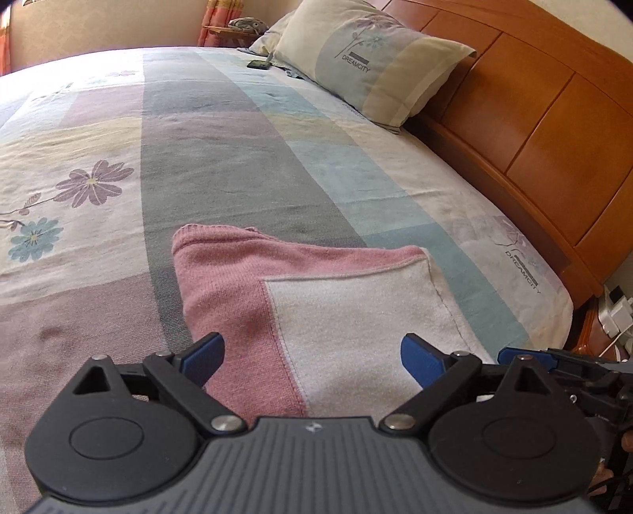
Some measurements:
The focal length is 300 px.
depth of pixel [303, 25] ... 76.3 centimeters
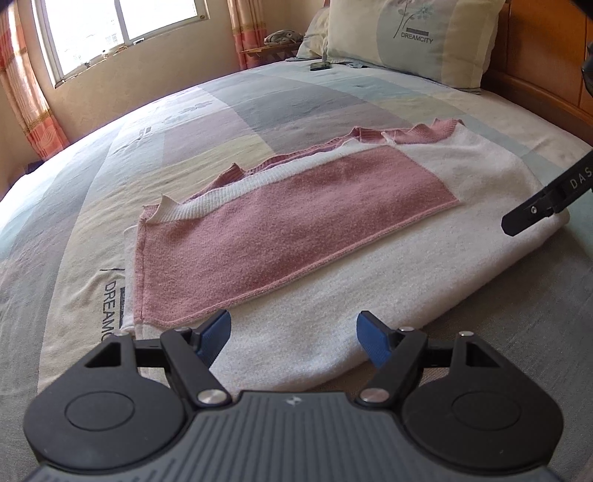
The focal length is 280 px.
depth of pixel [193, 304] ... 19.6 centimeters
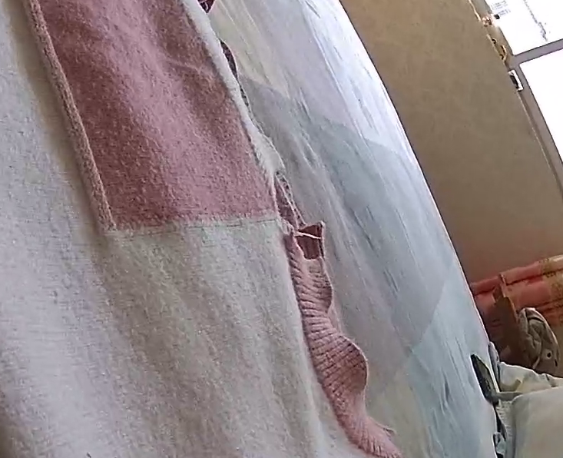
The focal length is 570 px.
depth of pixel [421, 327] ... 49.5 centimeters
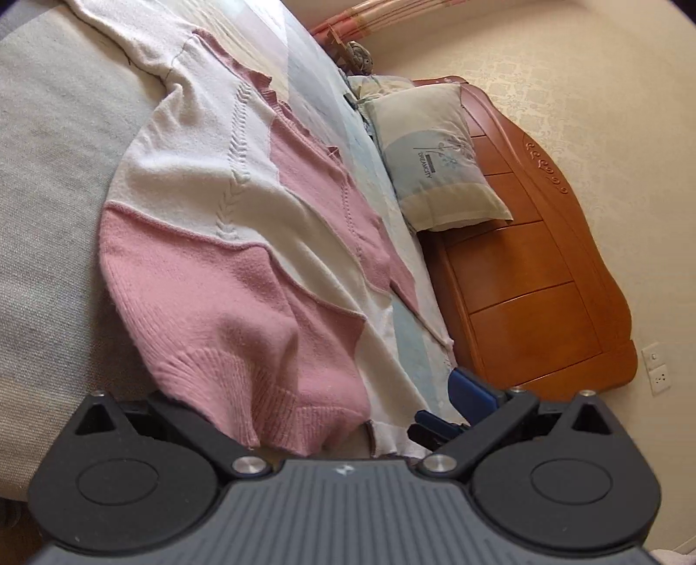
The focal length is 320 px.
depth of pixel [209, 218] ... 22.6 centimeters
